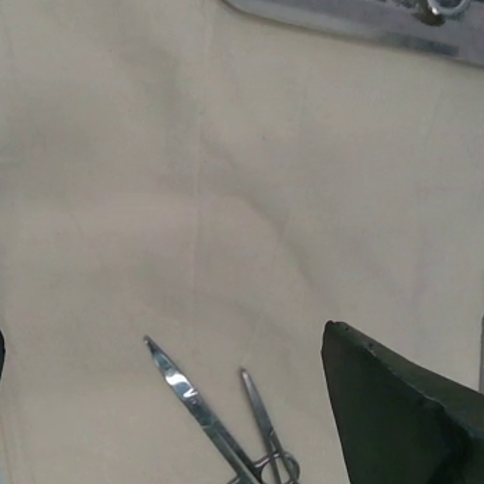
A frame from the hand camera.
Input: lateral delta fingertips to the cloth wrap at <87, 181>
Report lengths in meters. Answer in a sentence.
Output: The sideways correction needed to align the end effector with the cloth wrap at <87, 181> is 0.05 meters left.
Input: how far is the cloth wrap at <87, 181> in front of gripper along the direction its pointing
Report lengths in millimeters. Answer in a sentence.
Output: The along-axis distance from the fingertips to the cloth wrap at <87, 181> works out to 131 millimeters.
